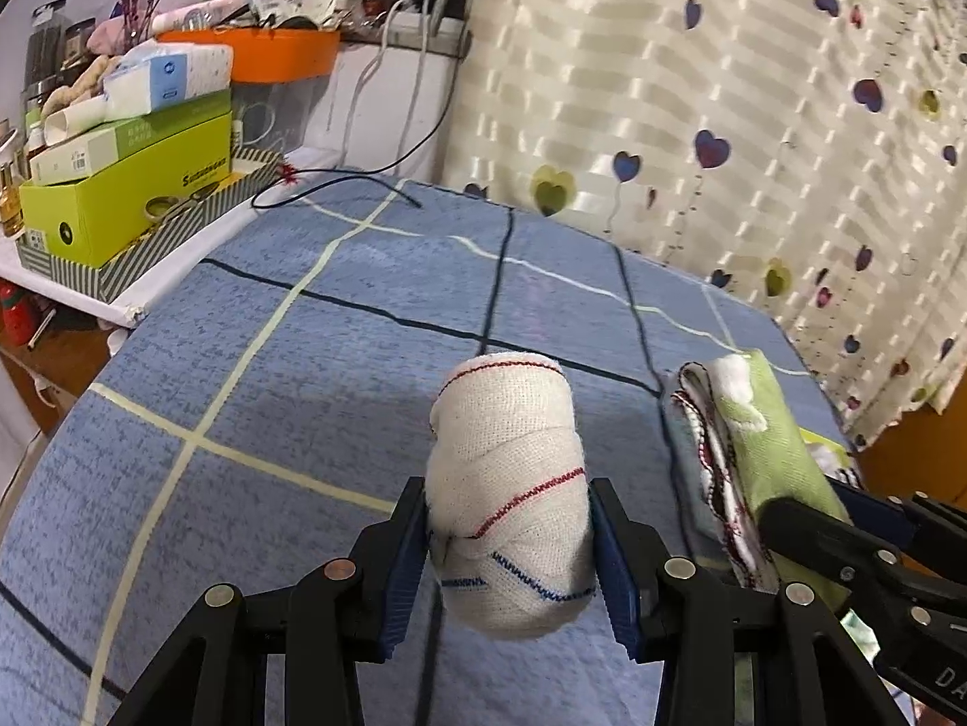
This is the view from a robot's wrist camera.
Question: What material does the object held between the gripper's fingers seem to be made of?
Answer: woven fabric

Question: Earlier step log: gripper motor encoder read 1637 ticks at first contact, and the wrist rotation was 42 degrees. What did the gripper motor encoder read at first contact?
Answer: 1637 ticks

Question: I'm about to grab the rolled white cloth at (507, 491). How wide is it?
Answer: 4.2 cm

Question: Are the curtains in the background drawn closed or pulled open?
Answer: drawn closed

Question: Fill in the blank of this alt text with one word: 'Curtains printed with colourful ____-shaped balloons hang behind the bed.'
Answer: heart

